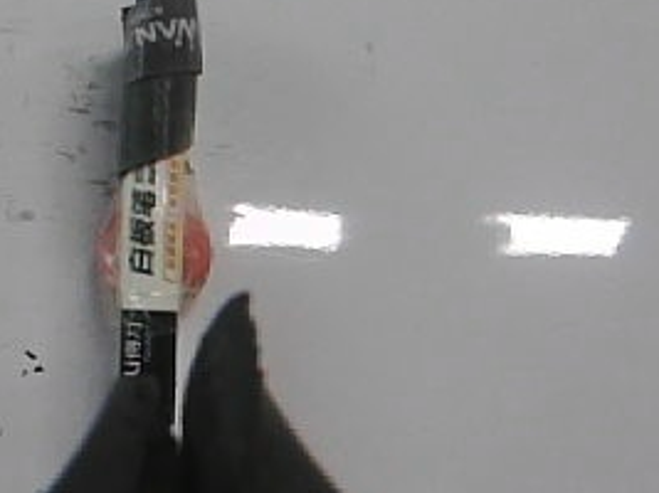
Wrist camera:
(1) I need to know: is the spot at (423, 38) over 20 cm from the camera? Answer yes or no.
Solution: Yes.
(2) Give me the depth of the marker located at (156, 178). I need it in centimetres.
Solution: 29.5 cm.
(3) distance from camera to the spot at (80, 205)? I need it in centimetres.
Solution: 32.5 cm.
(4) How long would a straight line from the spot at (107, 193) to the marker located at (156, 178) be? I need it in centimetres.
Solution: 3.7 cm.
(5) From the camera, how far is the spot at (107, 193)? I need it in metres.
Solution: 0.327 m.
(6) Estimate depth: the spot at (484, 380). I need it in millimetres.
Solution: 340 mm.
